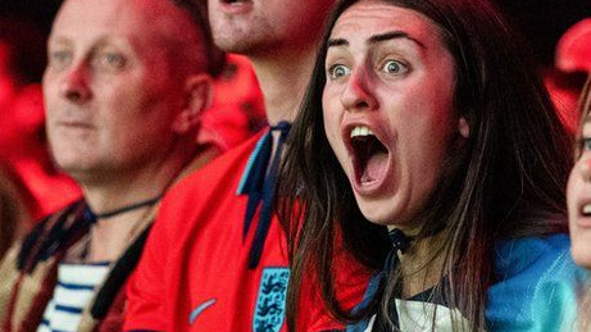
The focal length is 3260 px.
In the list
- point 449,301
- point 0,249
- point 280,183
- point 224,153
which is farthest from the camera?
point 0,249

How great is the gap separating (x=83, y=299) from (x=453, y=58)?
219 cm

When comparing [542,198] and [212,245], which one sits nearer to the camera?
[542,198]

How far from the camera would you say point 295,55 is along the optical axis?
6.18 metres

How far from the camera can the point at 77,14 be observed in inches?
287

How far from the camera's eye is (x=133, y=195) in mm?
7210

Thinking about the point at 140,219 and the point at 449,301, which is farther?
the point at 140,219

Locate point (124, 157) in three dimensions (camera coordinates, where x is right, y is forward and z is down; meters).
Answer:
(-0.37, 7.10, -0.02)

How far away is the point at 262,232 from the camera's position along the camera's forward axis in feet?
19.4

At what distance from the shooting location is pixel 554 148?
16.3 feet

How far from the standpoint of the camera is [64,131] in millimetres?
7137

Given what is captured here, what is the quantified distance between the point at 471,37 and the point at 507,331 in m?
0.51

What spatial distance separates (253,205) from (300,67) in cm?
33

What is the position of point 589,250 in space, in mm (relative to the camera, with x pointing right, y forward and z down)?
(364, 4050, 105)

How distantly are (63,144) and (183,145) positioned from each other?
1.15ft

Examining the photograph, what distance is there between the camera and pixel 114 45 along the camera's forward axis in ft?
23.6

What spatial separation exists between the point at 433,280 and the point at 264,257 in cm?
107

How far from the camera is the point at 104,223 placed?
7236mm

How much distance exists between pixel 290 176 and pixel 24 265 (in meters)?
1.99

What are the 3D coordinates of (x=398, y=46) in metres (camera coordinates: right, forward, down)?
(0.16, 4.95, -0.18)

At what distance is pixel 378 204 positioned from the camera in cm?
496

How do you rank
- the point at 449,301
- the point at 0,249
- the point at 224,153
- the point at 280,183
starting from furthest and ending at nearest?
the point at 0,249, the point at 224,153, the point at 280,183, the point at 449,301

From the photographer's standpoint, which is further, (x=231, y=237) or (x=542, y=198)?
(x=231, y=237)
